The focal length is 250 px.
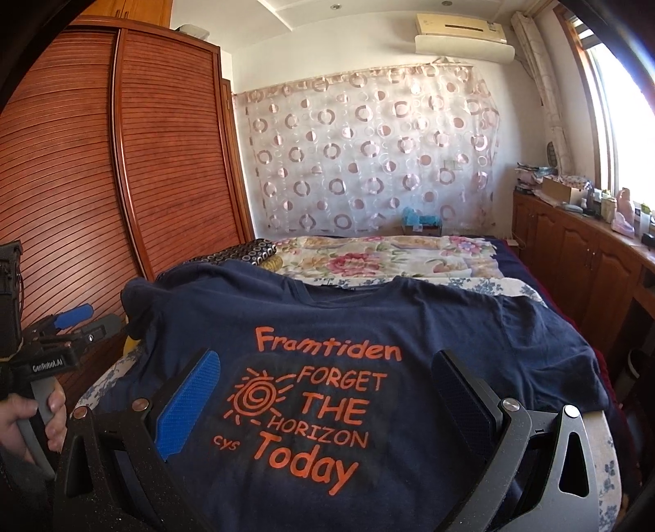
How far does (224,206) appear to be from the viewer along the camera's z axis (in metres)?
1.353

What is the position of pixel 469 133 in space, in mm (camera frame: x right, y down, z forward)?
(1152, -1215, 1587)

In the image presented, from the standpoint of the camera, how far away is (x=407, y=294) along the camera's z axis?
1.120ft

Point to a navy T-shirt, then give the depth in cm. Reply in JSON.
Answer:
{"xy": [368, 327], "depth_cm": 28.2}

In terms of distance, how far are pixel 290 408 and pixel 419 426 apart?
0.102 metres

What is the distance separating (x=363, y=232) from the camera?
2.228m

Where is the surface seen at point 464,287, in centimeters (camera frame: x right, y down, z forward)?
(20.6, 0.0, 35.0)

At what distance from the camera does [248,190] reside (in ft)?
7.809

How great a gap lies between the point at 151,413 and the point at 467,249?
1.400 meters

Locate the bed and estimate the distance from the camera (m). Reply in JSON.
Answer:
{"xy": [471, 281], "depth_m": 0.357}

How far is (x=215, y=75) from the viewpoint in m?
1.060

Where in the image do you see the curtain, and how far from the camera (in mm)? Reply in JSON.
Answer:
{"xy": [368, 152], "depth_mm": 1932}

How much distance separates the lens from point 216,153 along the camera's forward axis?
1.228 meters

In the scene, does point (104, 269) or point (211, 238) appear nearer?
point (104, 269)

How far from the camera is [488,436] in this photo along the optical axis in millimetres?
60

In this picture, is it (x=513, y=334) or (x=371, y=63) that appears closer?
(x=513, y=334)

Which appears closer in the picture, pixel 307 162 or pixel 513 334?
pixel 513 334

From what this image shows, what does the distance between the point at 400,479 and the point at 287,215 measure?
241.1 centimetres

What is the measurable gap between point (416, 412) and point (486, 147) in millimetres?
2219

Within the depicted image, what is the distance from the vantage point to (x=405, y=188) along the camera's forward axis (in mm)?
1975
